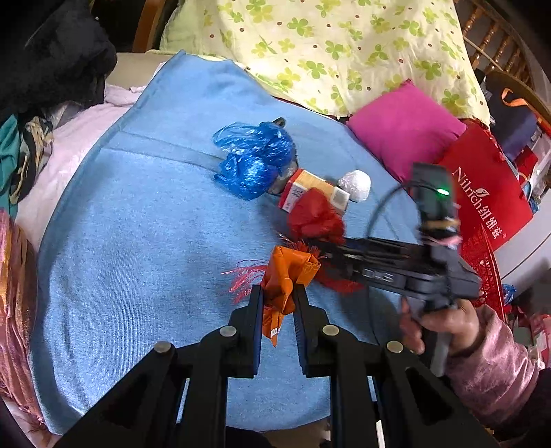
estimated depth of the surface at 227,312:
7.0 in
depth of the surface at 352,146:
22.4 in
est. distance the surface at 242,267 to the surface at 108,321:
5.6 in
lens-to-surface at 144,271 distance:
6.5 in
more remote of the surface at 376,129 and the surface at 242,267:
The surface at 376,129
